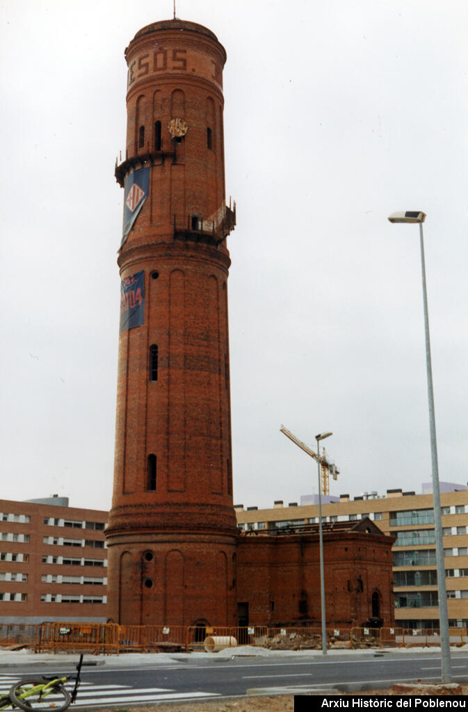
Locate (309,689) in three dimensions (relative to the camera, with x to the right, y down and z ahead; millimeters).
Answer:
(1600, 7104, 17719)

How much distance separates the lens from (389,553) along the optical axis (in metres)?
51.8

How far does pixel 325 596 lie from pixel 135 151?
2842 centimetres

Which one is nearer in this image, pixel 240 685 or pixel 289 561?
pixel 240 685

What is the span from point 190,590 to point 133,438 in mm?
8797

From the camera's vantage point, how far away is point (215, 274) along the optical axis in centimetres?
4856

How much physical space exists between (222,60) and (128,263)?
15.2 meters

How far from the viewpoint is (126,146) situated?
2008 inches

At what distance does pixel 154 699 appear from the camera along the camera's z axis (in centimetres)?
1653

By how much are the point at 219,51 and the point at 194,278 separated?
51.9 feet

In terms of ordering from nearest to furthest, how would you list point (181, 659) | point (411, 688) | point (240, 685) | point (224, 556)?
point (411, 688)
point (240, 685)
point (181, 659)
point (224, 556)

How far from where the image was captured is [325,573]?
47469mm

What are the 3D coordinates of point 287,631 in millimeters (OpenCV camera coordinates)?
(3024, 15572, 46969)

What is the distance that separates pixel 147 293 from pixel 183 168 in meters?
7.87

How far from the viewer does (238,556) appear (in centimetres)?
4838

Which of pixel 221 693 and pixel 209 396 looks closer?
pixel 221 693

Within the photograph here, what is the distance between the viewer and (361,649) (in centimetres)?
4347

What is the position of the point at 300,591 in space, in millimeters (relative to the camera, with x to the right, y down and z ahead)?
(3813, 13586, 48000)

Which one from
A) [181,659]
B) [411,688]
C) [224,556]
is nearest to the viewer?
[411,688]

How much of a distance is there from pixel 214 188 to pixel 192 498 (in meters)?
18.6

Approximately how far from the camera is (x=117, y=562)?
44.8 m

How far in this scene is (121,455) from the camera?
152ft
